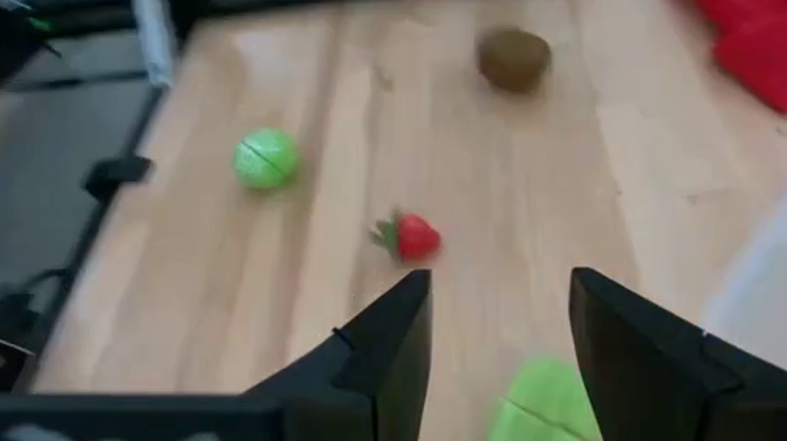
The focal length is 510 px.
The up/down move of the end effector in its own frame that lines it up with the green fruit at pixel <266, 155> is 2 inches down.
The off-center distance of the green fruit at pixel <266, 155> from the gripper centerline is 6 inches to the left.
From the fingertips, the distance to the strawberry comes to 9 inches.
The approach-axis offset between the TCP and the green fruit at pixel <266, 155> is 11 inches.
